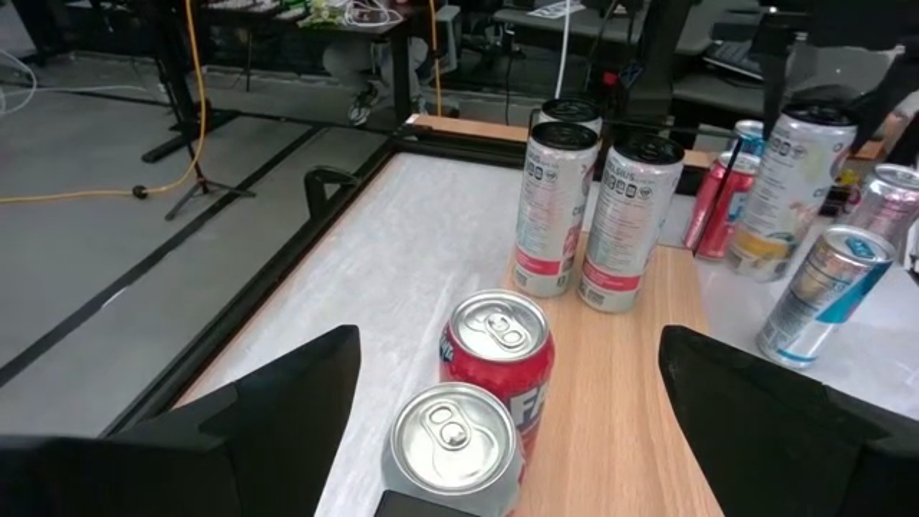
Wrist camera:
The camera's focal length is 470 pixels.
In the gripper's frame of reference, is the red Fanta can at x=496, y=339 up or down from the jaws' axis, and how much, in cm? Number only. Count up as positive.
-6.7

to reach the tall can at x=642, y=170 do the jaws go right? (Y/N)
Y

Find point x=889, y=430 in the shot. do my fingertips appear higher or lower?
higher

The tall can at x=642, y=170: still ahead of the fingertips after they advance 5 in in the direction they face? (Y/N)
Y

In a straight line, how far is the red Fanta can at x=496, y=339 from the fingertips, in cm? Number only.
13.9

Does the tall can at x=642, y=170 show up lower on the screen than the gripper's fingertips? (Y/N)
N

